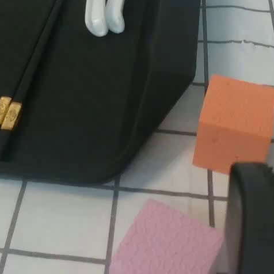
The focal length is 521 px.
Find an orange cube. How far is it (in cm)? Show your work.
Position in the image: (236, 123)
Endpoints: (226, 173), (246, 82)
Size in the image = √((246 − 226)² + (173 − 82)²) = 93 px
Physical size ≈ 4.8 cm
Depth = focal length × physical size / size in the image = 521 × 4.8 / 93 = 26.9 cm
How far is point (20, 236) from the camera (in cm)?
25.6
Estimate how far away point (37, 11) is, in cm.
38.3
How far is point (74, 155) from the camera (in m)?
0.287
